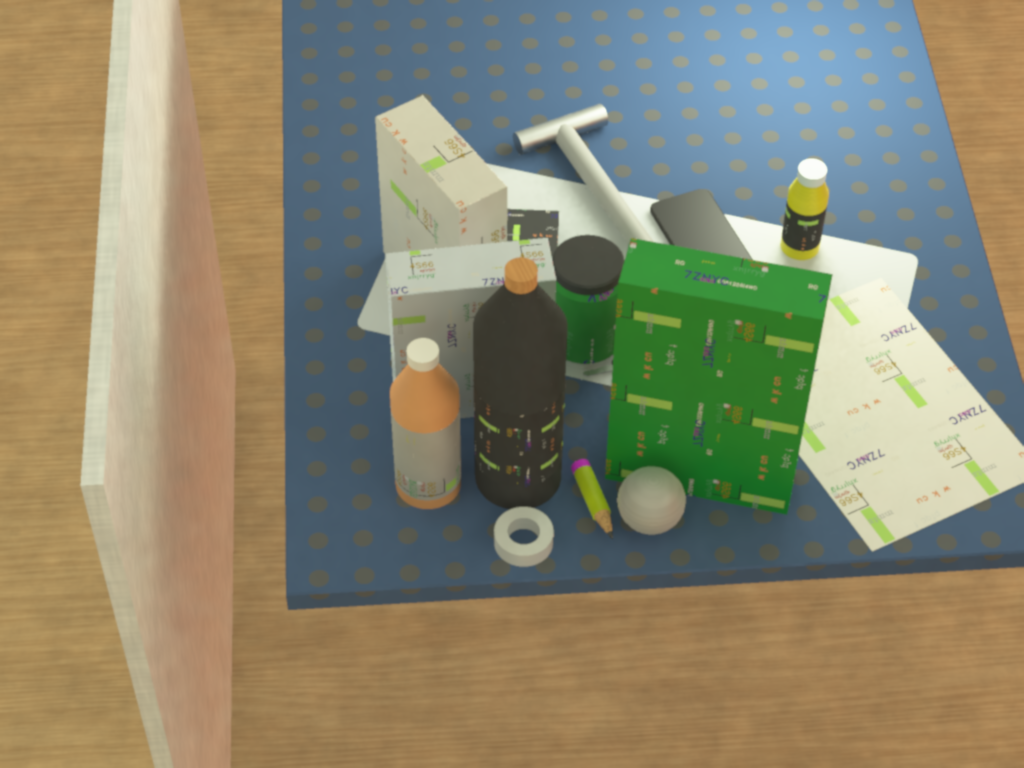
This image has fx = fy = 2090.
Along the camera's viewing axis, the point at (20,15) is 3.9 meters out.
Looking through the camera, the box at (713,371) is about 1.9 meters away.
Of the pair the ball at (651,500) and the hammer at (584,162), the one farther out is the hammer.
From where the picture was taken, the point at (513,610) is about 3.1 meters away.
The depth of the point at (944,442) is 2.1 meters.
Comparing the point at (928,378) and the point at (183,377), the more distant object is the point at (183,377).
